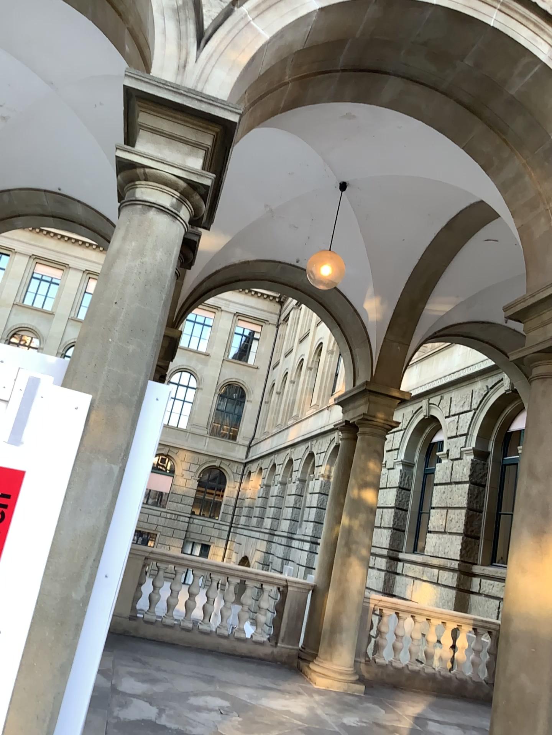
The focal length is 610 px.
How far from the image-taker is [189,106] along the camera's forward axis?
3.14 metres

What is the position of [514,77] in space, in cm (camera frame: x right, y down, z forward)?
(161, -190, 411)

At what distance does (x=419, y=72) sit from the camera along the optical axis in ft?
14.6

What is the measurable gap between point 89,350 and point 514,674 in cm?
328

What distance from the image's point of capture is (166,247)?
122 inches

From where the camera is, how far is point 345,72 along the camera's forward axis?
4438 mm

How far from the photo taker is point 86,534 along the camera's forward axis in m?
2.79

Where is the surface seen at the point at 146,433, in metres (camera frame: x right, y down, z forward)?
(-0.67, 0.39, 3.21)

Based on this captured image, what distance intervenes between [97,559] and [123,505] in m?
0.29

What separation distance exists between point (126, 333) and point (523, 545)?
2.80 m

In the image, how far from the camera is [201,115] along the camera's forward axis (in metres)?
3.18

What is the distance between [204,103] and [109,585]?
254 cm

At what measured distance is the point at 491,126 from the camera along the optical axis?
14.9 feet

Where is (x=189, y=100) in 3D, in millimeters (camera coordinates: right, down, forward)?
(-438, -1333, 3143)

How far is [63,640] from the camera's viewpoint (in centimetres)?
269

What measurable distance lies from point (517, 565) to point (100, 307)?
302cm

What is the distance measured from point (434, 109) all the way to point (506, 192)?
859 millimetres

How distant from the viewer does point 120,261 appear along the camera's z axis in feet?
9.98
